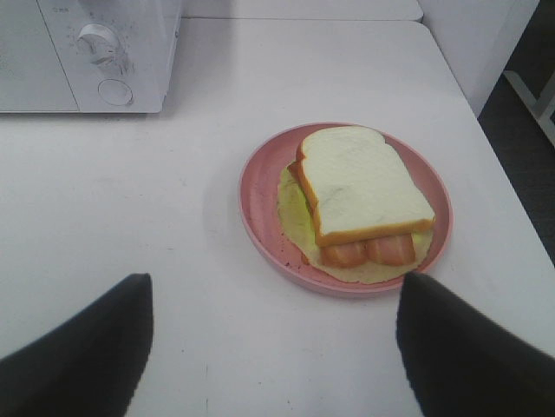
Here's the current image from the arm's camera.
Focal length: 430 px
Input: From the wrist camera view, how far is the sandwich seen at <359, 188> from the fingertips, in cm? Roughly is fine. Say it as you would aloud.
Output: Twenty-nine centimetres.
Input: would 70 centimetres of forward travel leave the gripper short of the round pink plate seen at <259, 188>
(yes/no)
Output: No.
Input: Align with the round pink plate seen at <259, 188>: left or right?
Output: Left.
